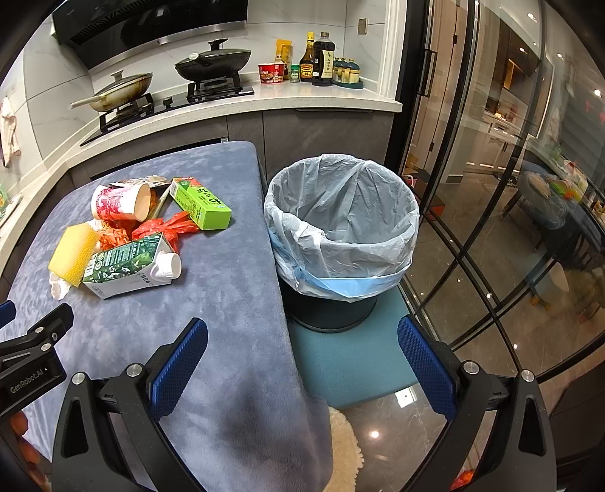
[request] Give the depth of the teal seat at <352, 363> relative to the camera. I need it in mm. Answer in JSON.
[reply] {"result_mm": 442}
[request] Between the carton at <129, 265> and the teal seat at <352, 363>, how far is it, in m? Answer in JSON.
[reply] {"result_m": 0.431}
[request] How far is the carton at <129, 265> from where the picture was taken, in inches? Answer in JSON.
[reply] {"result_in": 7.8}
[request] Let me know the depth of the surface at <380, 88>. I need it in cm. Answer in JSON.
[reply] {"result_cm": 75.0}
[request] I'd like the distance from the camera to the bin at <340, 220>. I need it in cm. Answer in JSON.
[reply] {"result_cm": 52.3}
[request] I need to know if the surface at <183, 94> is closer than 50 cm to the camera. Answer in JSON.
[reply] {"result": false}
